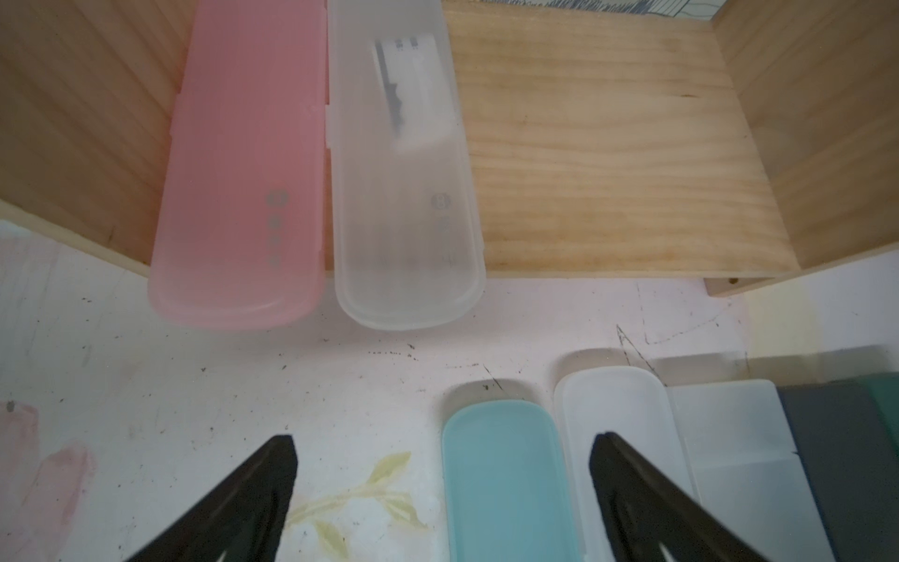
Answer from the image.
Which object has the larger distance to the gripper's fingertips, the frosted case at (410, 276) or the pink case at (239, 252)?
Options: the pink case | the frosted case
the pink case
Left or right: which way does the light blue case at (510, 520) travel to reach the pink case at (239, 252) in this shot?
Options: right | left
left
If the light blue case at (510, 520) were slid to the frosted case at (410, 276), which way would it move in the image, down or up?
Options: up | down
up
